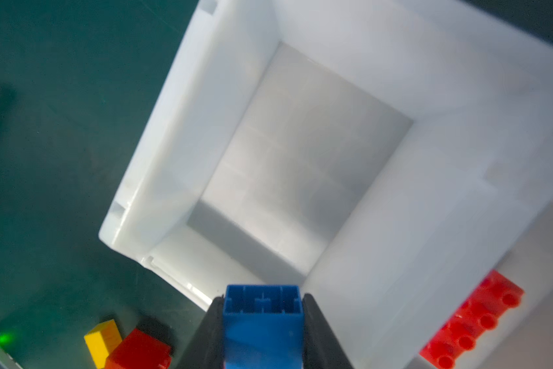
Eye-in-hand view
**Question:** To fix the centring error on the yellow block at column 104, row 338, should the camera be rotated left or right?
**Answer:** left

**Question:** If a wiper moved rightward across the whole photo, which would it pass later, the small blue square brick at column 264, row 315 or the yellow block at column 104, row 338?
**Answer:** the small blue square brick

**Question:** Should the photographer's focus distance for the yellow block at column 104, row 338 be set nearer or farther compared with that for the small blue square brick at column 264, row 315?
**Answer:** farther

